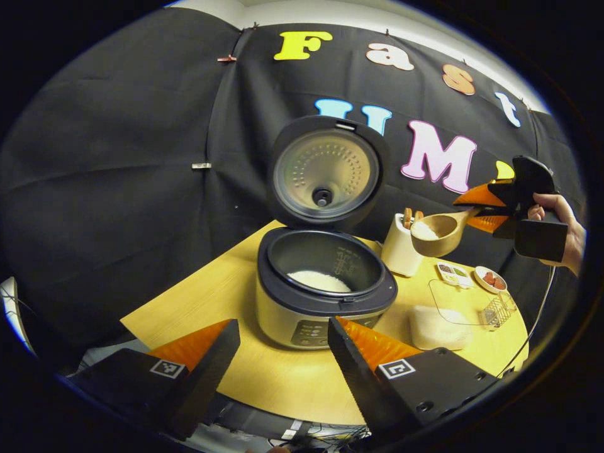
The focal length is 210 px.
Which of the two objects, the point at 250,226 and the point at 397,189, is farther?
the point at 250,226

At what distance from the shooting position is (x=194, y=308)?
0.33 metres

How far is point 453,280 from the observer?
1.799ft

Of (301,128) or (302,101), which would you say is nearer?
(301,128)

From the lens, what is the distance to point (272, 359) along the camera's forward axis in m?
0.26

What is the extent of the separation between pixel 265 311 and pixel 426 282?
565 mm

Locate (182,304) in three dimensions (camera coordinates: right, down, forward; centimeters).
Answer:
(-23.9, 18.0, 32.7)

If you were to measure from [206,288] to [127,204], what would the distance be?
0.52m

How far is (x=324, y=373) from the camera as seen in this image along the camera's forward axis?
0.24 metres

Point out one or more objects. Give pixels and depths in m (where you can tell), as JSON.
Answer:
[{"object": "white chopstick holder", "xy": [401, 250], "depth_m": 0.559}, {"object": "table", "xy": [284, 377], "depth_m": 0.227}, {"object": "wooden spoon", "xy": [438, 234]}, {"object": "rice cooker", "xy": [322, 296], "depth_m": 0.249}]

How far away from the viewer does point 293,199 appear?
15.97 inches

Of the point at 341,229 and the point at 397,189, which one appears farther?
the point at 397,189

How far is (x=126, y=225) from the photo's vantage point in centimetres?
54.2

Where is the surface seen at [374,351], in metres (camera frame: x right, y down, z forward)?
(0.043, 0.078, 0.087)

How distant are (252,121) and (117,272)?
972mm

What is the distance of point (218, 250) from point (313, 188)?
2.673 ft

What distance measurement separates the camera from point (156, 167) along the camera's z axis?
2.017ft

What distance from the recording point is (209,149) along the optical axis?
851 millimetres
